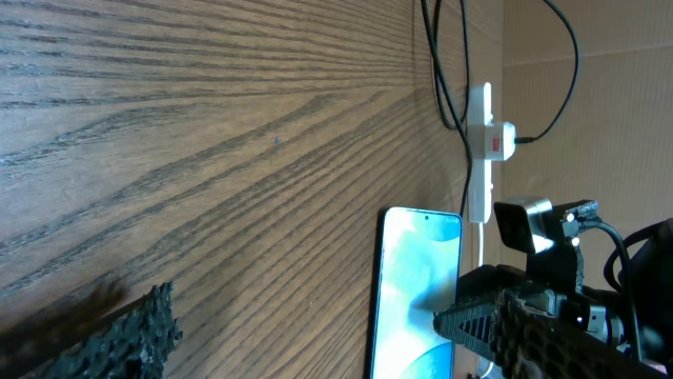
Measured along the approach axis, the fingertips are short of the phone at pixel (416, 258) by 5.5 inches.
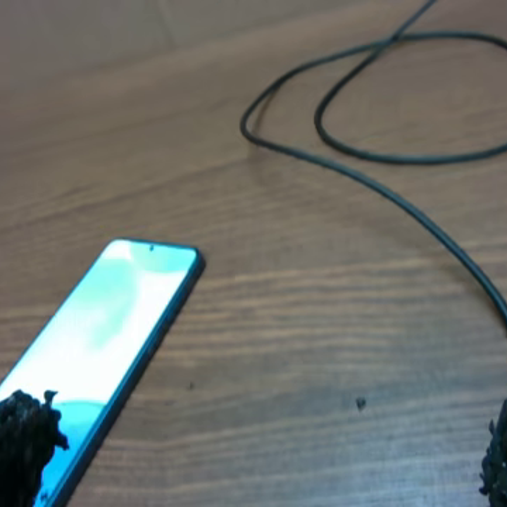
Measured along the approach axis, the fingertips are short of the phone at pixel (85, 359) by 4.9 inches.
